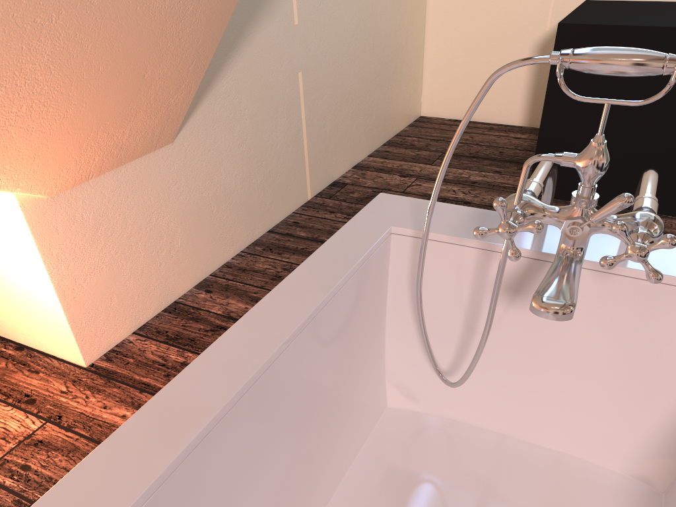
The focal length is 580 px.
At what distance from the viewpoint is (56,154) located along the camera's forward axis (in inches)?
55.9

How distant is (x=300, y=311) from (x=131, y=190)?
1.15m

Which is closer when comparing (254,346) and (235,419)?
(235,419)

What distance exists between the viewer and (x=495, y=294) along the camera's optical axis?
0.87m

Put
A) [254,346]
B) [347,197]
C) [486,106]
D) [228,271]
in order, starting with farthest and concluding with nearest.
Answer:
[486,106] > [347,197] > [228,271] > [254,346]

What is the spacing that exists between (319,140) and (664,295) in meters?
2.10

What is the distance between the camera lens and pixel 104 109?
4.71ft

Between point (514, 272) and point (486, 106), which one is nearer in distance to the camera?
point (514, 272)

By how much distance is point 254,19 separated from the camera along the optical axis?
2.18 m

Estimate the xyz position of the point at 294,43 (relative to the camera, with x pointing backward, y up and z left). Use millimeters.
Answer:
(-2452, 977, 181)

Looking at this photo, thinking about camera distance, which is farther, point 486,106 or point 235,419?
point 486,106

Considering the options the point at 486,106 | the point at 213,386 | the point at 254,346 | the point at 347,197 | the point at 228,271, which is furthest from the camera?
the point at 486,106

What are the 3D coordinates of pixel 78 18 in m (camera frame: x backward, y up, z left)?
(-1.12, 0.49, 0.49)

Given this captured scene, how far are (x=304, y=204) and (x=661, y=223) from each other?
7.18 feet

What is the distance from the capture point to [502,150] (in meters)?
3.41

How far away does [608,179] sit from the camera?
104 inches

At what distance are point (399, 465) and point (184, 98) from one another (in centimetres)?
123

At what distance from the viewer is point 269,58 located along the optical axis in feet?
7.60

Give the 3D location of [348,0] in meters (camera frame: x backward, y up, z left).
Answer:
(-2.79, 1.31, -0.05)

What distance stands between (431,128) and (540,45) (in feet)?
2.62

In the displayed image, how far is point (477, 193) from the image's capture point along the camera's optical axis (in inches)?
114

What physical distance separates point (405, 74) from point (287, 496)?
3.17 metres

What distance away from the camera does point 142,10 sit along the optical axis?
1.25m
